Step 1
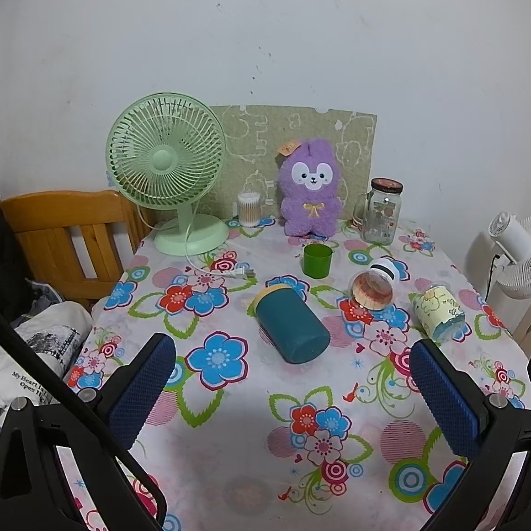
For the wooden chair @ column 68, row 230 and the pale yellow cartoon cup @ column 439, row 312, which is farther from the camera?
The wooden chair.
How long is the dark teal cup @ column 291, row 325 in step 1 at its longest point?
Approximately 11.8 centimeters.
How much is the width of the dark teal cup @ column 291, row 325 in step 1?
Approximately 6.7 centimeters.
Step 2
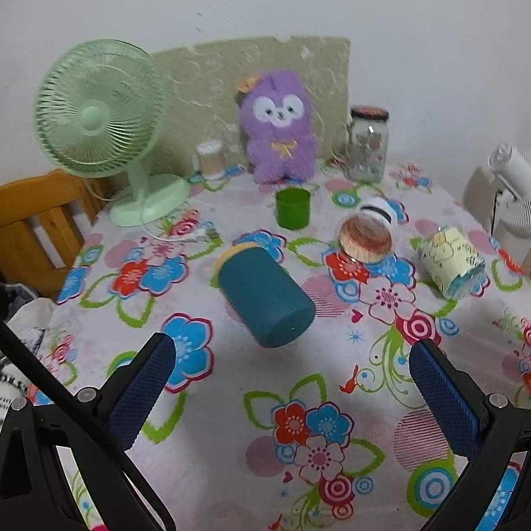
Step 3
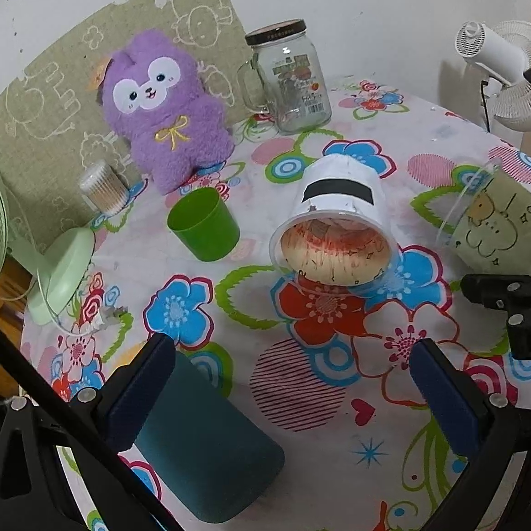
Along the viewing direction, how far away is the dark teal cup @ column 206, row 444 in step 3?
Approximately 10.8 centimeters.
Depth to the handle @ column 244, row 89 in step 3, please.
Approximately 37.5 centimeters.
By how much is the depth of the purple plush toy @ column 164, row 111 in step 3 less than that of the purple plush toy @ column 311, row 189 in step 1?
32.0 centimeters.
